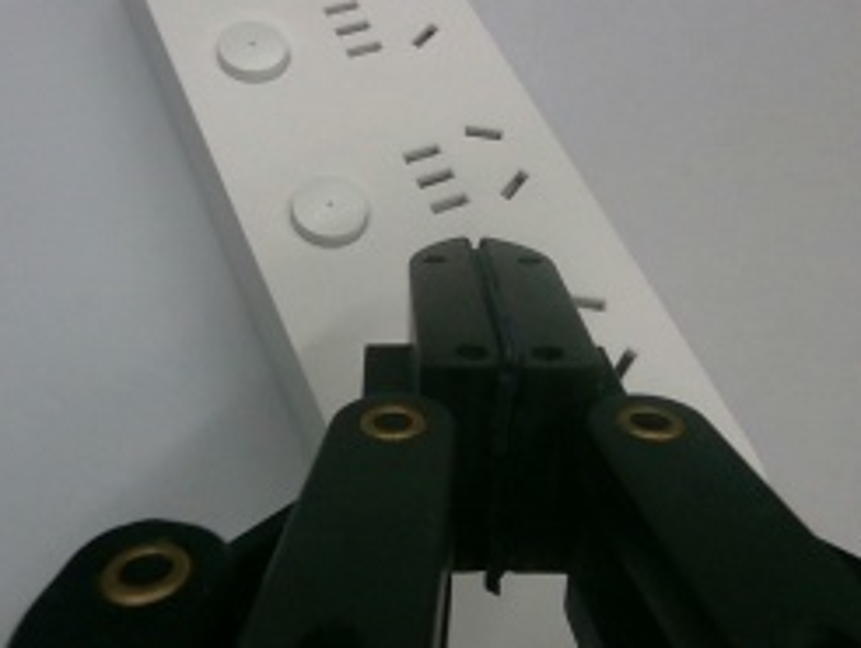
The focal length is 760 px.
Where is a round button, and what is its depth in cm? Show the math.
Location: (330, 204)
Edge pixels: (292, 213), (365, 213)
Size in the image = 365 - 292 = 73 px
Real size ≈ 1.4 cm
Depth = focal length * real size / size in the image = 760 * 1.4 / 73 = 14.6 cm
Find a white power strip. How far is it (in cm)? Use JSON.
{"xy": [376, 148], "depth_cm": 15.4}
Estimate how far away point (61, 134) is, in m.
0.182
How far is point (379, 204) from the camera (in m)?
0.148
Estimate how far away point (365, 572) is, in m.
0.058
